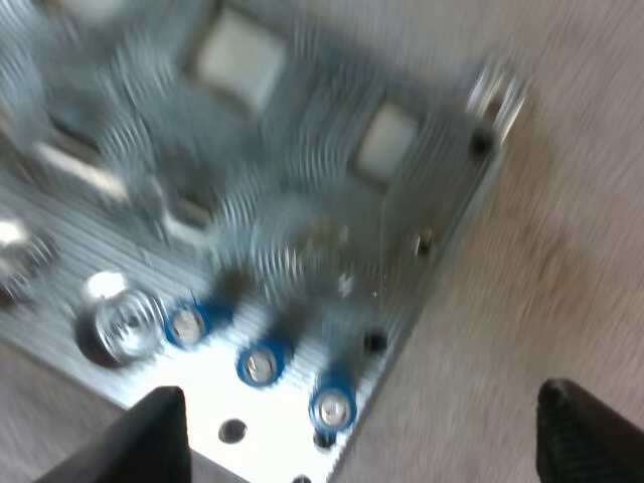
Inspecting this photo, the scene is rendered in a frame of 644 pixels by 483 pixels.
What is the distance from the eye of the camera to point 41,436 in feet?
1.046

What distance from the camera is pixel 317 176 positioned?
26.0cm

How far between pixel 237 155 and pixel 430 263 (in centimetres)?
9.3

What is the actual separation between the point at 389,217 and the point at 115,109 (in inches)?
4.87

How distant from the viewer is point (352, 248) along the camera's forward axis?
0.855 ft

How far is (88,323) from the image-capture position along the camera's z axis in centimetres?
26.3

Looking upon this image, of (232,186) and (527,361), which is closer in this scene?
(232,186)

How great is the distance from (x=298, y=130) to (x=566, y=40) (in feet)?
0.512

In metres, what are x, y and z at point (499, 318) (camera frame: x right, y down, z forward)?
(0.088, 0.035, 0.320)

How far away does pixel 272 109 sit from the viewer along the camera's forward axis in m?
0.258

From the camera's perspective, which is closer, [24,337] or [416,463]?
[24,337]

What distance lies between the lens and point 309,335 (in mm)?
261

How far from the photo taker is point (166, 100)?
0.258 m

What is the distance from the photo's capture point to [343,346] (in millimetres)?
262

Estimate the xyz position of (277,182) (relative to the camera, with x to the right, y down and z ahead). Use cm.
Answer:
(-2.2, -2.9, 25.9)

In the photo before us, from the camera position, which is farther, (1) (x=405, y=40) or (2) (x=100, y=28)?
(1) (x=405, y=40)

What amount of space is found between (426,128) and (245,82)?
0.079m

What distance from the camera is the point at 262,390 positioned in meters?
0.262

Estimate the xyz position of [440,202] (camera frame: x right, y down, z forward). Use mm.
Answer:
(47, -21, 260)

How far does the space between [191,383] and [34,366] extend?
109 millimetres

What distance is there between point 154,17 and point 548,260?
221 mm
